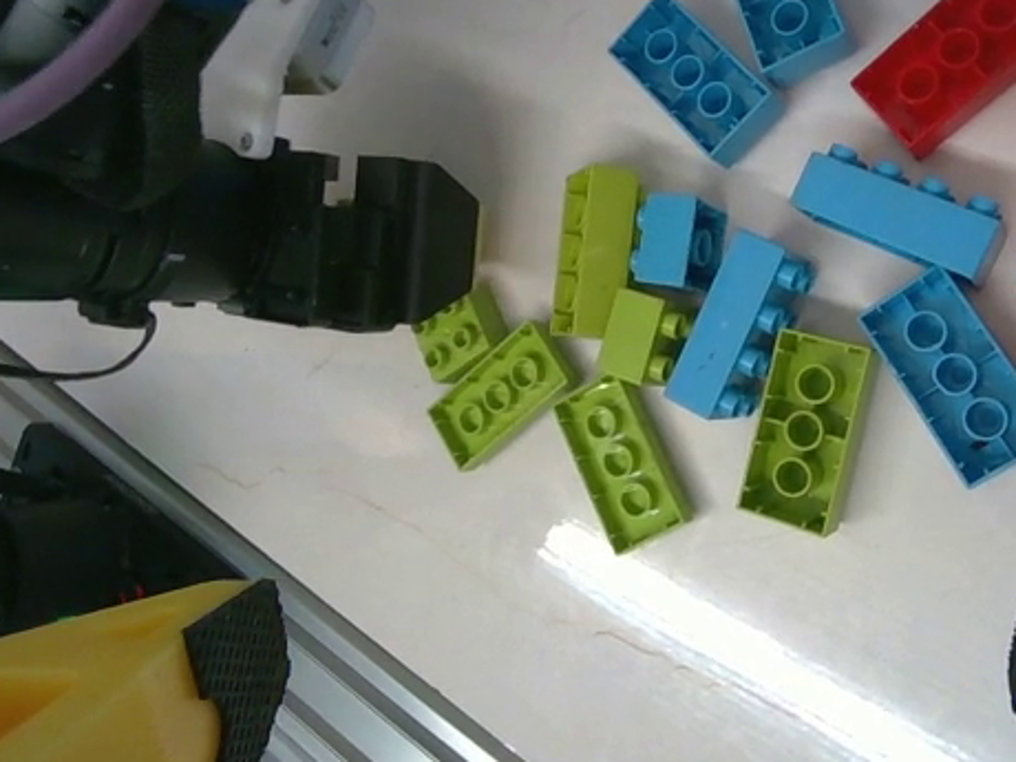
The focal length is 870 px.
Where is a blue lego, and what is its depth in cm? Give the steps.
Pixel: (977, 403)
Edge pixels: (901, 290), (1015, 461)
Size in the image = sqrt((1015 - 901)^2 + (461 - 290)^2) = 206 px
Actual size: about 6.3 cm
Distance = focal length * actual size / size in the image = 870 * 6.3 / 206 = 26.6 cm
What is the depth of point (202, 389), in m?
0.452
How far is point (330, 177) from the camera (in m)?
0.300
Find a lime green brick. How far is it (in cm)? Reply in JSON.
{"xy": [524, 372], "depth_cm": 35.3}
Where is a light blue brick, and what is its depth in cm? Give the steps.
Pixel: (692, 73)
Edge pixels: (665, 112), (725, 47)
Size in the image = sqrt((725 - 665)^2 + (112 - 47)^2) = 88 px
Actual size: about 3.2 cm
Distance = focal length * actual size / size in the image = 870 * 3.2 / 88 = 31.6 cm
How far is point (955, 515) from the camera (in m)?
0.285
